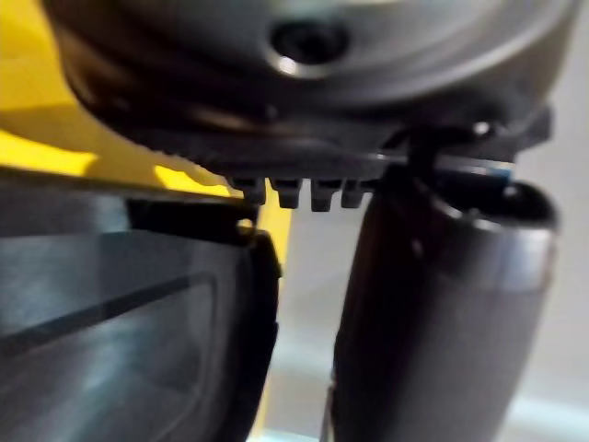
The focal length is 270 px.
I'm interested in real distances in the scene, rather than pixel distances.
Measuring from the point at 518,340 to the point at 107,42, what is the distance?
0.261ft

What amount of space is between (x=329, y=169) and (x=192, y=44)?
0.035 meters

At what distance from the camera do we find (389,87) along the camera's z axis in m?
0.041

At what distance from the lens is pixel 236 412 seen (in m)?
0.135

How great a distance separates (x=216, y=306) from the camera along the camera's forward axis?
116 mm

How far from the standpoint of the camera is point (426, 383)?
5.3cm

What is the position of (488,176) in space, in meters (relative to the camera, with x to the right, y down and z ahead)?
(0.034, -0.011, 0.052)

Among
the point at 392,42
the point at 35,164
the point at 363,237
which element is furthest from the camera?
the point at 35,164

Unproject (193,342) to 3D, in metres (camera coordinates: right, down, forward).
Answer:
(-0.045, 0.042, 0.110)

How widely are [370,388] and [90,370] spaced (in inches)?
2.81

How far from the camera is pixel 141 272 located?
80mm

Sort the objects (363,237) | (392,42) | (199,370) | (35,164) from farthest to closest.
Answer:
(199,370)
(35,164)
(363,237)
(392,42)

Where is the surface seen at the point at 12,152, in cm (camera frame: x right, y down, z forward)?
(-8.8, -2.5, 8.0)

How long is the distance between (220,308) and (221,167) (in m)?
0.076

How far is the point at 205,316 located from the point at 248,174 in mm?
71

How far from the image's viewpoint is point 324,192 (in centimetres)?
10.5

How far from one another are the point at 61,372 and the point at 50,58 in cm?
9.7

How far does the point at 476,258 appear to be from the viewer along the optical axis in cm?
4.3

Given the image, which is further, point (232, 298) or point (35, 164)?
point (232, 298)

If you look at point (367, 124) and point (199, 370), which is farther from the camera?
point (199, 370)

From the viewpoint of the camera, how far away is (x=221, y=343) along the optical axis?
124 millimetres

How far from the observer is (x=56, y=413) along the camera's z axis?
0.209 ft

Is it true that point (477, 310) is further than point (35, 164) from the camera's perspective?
No
